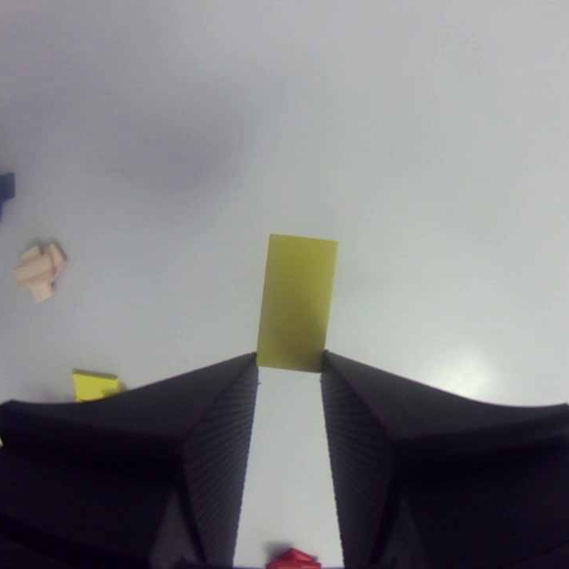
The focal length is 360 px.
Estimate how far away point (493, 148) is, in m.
0.208
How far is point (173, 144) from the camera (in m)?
0.220
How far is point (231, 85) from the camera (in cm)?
21.4
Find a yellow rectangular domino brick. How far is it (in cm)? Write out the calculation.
Pixel: (302, 258)
Endpoints: (288, 368), (304, 237)
Apparent size = √((304 − 288)² + (368 − 237)²) = 132 px
Real size ≈ 4.7 cm
Depth = focal length × real size / apparent size = 360 × 4.7 / 132 = 12.8 cm
